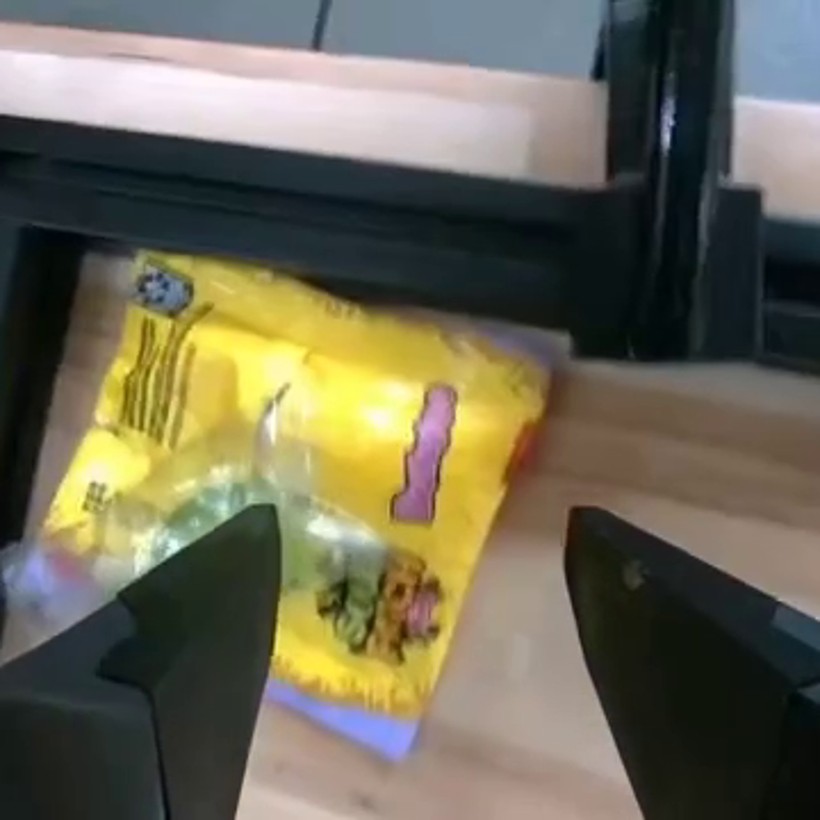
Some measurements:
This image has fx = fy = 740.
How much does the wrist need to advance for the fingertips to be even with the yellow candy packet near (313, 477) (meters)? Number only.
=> 0.021
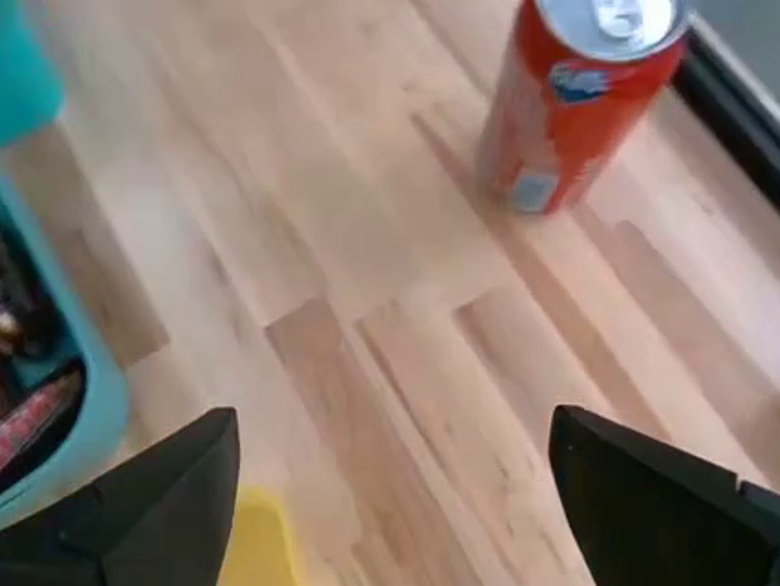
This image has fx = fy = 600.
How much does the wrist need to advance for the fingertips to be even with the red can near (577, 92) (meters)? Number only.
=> 0.146
